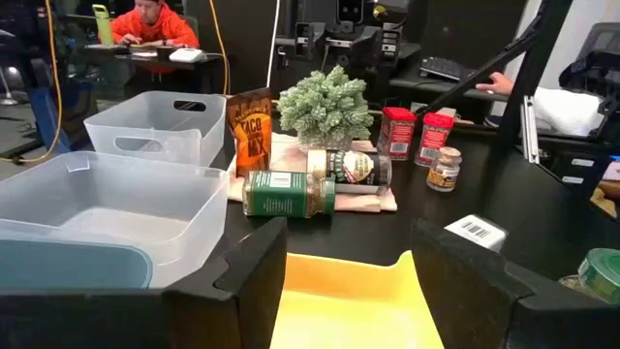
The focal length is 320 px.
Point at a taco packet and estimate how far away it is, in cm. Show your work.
Location: (250, 128)
Endpoints: (232, 135), (272, 128)
Span in the image = sqrt((272 - 232)^2 + (135 - 128)^2) = 41 px
True span ≈ 6.0 cm
Depth = focal length * true span / span in the image = 320 * 6.0 / 41 = 46.8 cm
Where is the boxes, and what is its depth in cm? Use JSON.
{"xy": [397, 134], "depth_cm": 54.9}
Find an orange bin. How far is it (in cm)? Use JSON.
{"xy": [349, 301], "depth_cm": 26.9}
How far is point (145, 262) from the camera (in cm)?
19.4
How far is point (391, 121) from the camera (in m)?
0.542
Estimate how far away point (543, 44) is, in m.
0.612
